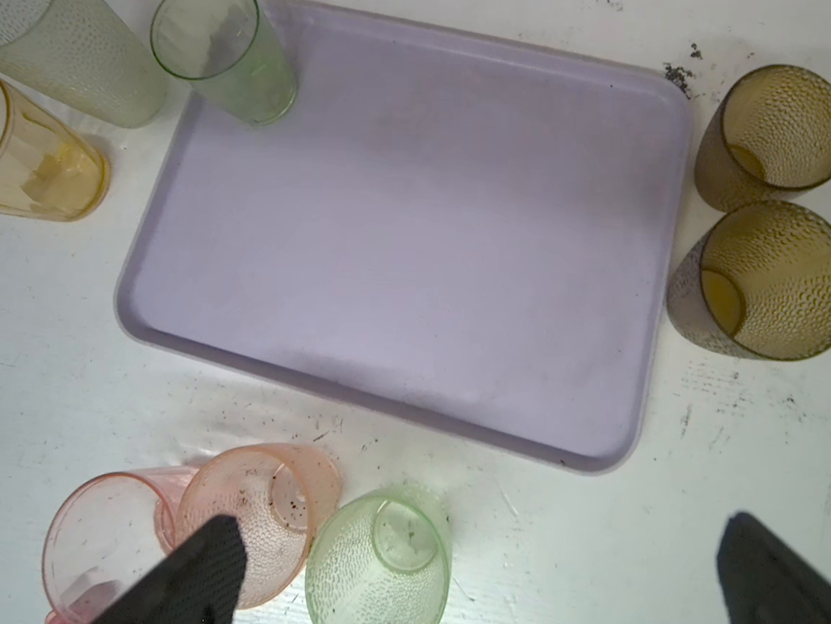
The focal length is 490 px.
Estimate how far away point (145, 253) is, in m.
0.368
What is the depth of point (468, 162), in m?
0.367
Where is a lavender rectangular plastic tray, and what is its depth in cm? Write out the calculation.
Location: (410, 250)
Endpoints: (365, 405), (470, 35)
Apparent span = √((470 − 365)² + (405 − 35)²) = 385 px
Physical span ≈ 27.2 cm
Depth = focal length × physical span ÷ apparent span = 490 × 27.2 ÷ 385 = 34.6 cm
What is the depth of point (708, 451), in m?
0.318
